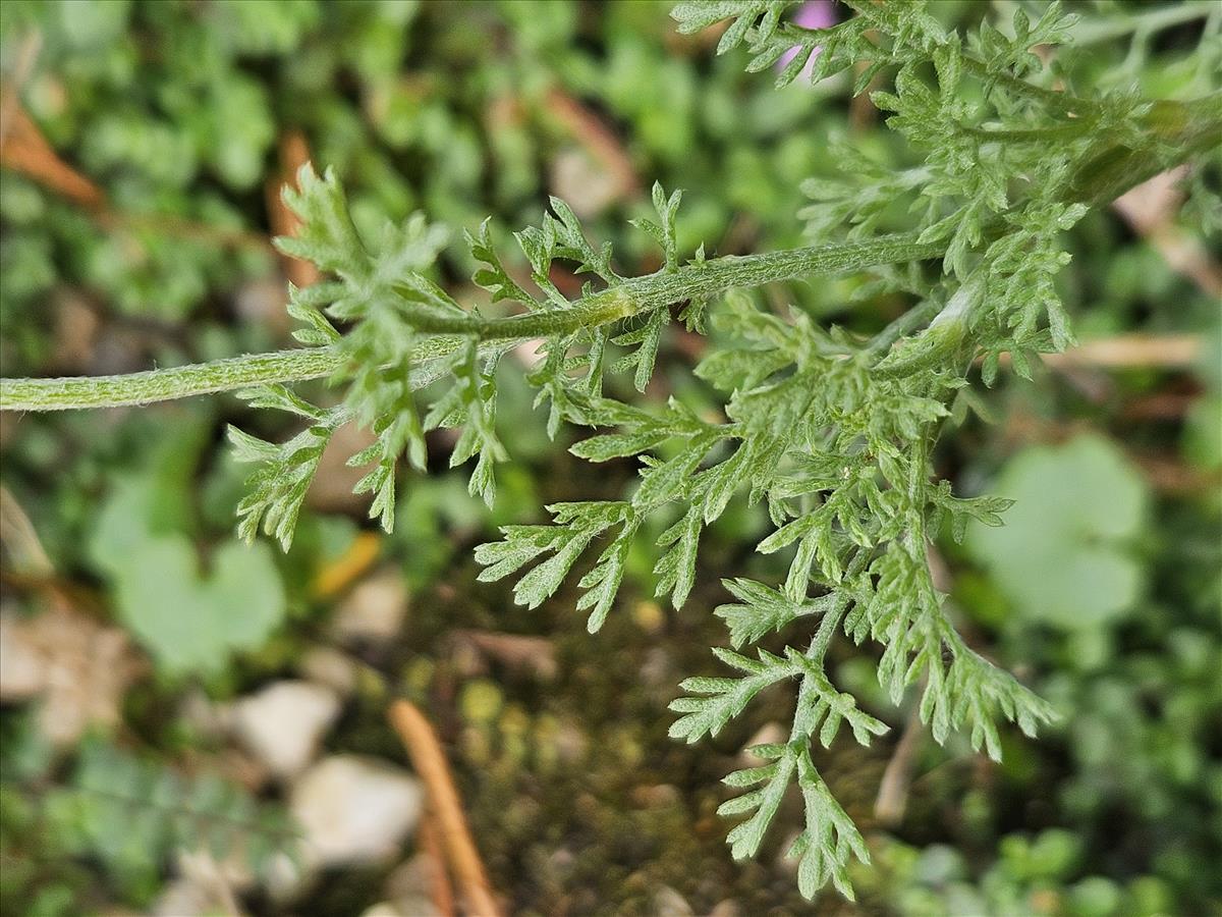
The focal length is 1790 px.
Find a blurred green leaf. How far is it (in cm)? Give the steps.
Position in the image: (1068, 533)
Edges: (1053, 624), (1080, 438)
Span in pixels = √((1080 − 1053)² + (624 − 438)²) = 188 px
Real span ≈ 2.6 cm
Depth = focal length × real span ÷ span in pixels = 1790 × 2.6 ÷ 188 = 24.8 cm
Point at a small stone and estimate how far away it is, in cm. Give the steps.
Position in the image: (354, 809)
Edges: (293, 815), (422, 803)
Span in pixels = √((422 − 293)² + (815 − 803)²) = 130 px
Real span ≈ 1.7 cm
Depth = focal length × real span ÷ span in pixels = 1790 × 1.7 ÷ 130 = 23.4 cm
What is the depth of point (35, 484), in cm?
26.2
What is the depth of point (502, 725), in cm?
24.0
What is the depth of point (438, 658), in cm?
24.8
